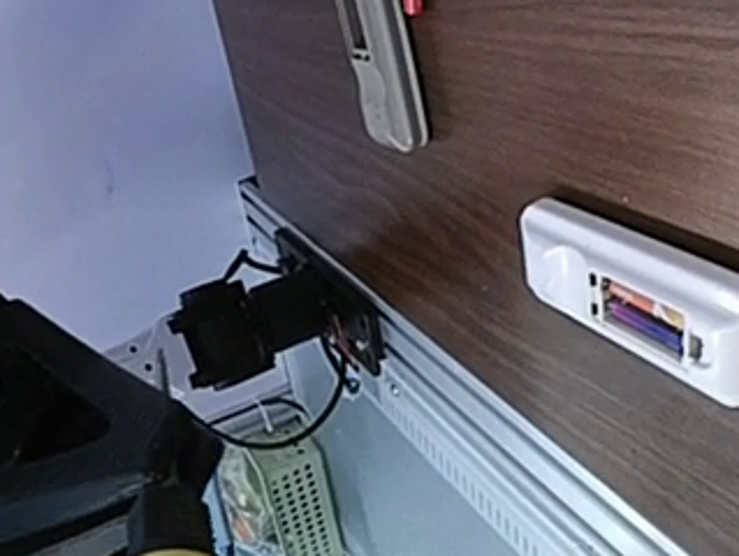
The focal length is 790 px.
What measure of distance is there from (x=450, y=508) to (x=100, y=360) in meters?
0.51

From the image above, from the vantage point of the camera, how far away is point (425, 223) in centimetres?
48.5

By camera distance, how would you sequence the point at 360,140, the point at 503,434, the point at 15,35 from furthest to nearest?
the point at 15,35, the point at 360,140, the point at 503,434

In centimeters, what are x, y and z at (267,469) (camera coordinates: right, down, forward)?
(-12.0, 23.5, 94.3)

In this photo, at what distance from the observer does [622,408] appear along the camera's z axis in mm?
364

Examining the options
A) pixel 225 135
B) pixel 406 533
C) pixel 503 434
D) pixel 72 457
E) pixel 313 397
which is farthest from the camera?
pixel 313 397

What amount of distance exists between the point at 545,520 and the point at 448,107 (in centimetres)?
25.7

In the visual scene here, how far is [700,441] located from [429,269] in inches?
9.09

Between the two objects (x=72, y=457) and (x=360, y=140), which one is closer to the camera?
(x=72, y=457)

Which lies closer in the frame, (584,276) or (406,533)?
(584,276)

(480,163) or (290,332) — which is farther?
(290,332)

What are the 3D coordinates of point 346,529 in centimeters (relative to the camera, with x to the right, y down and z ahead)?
(-2.4, 33.2, 100.9)

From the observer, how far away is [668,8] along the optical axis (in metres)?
0.25

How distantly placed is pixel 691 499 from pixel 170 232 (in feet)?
2.07

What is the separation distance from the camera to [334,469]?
94.5 centimetres

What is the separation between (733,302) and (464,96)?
18.5cm

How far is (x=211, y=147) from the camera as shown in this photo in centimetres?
81.1

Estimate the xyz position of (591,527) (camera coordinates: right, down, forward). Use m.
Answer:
(0.129, 0.142, 0.424)

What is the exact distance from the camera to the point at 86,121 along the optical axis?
0.74 meters

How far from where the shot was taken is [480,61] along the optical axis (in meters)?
0.36

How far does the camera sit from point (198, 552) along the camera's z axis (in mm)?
102

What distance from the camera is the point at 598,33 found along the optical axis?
283 millimetres

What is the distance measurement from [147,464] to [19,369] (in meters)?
0.06
